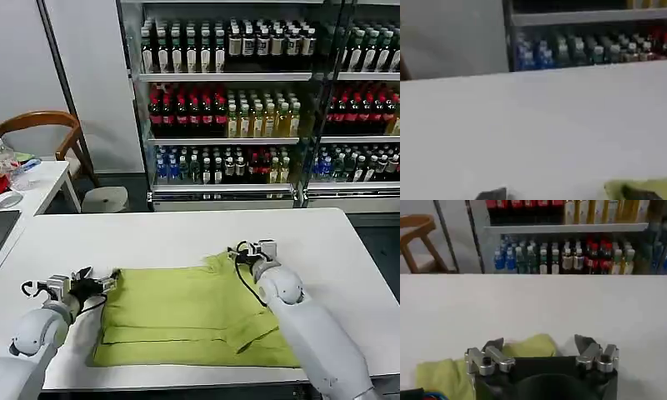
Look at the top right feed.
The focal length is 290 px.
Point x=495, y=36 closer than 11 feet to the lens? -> Yes.
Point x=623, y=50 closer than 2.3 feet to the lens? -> No.
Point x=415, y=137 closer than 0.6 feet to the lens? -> No.
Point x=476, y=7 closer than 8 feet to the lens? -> Yes.
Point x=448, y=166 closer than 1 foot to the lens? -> Yes.
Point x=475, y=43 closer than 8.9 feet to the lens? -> Yes.
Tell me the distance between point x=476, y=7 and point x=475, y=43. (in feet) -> 0.7 feet.
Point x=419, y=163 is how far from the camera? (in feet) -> 0.9 feet.
